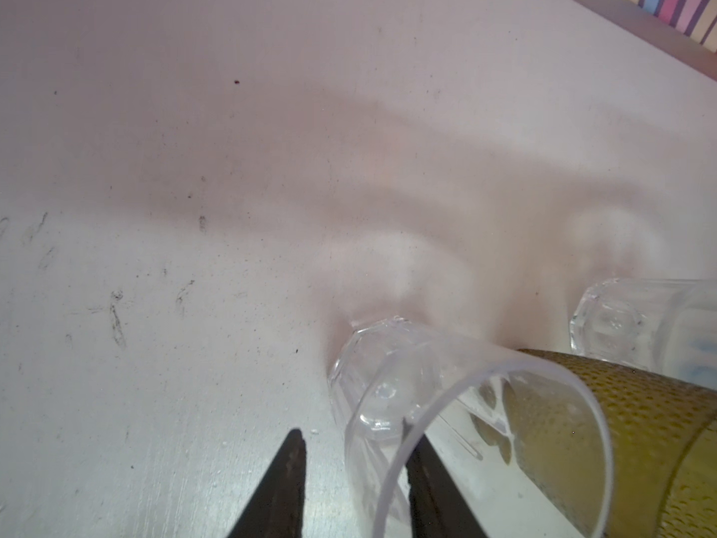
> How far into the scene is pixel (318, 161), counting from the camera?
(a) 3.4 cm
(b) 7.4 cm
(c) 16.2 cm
c
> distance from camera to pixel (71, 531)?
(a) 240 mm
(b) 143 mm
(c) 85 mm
b
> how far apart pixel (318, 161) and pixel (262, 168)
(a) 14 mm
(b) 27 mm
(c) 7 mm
b
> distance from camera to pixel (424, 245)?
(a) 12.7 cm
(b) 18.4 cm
b
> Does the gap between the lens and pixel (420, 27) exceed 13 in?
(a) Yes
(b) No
b
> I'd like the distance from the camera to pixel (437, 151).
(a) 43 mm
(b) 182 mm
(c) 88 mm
b
